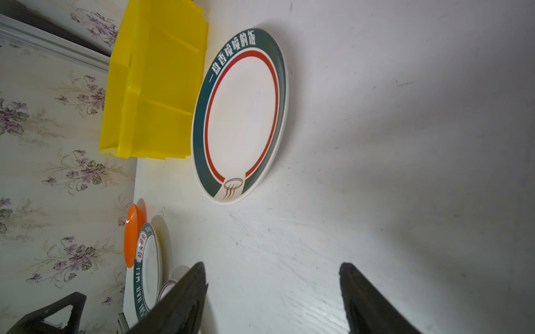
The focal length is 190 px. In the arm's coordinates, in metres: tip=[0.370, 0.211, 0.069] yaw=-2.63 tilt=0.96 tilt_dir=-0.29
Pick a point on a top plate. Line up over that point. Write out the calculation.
Top plate: at (242, 101)
Where the gripper would land: (326, 249)
Error right in the picture: about -0.099 m
Error up in the picture: about 0.143 m
Picture right, in the arm's axes = (cos(yaw), sin(yaw)) = (cos(-2.63), sin(-2.63)) = (-0.872, -0.490)
Picture up, in the arm's axes = (-sin(yaw), cos(yaw)) = (0.490, -0.872)
Move = error right * picture right + error up * picture up = -0.099 * (-0.872, -0.490) + 0.143 * (0.490, -0.872) = (0.156, -0.076) m
New position = tip + move = (0.370, 0.211) + (0.156, -0.076) = (0.526, 0.135) m
Length of the move = sqrt(0.156^2 + (-0.076)^2) = 0.174 m
Lined up to begin with (within 0.02 m)? 0.174 >= 0.02, so no
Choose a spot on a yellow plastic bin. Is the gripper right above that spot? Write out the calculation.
Yellow plastic bin: at (157, 61)
Where the gripper would land: (326, 249)
Error right in the picture: about -0.197 m
Error up in the picture: about 0.206 m
Picture right, in the arm's axes = (cos(yaw), sin(yaw)) = (cos(-2.63), sin(-2.63)) = (-0.872, -0.490)
Picture up, in the arm's axes = (-sin(yaw), cos(yaw)) = (0.490, -0.872)
Move = error right * picture right + error up * picture up = -0.197 * (-0.872, -0.490) + 0.206 * (0.490, -0.872) = (0.273, -0.083) m
New position = tip + move = (0.370, 0.211) + (0.273, -0.083) = (0.643, 0.128) m
Length of the move = sqrt(0.273^2 + (-0.083)^2) = 0.285 m
Lined up (within 0.02 m)? 0.285 >= 0.02, so no
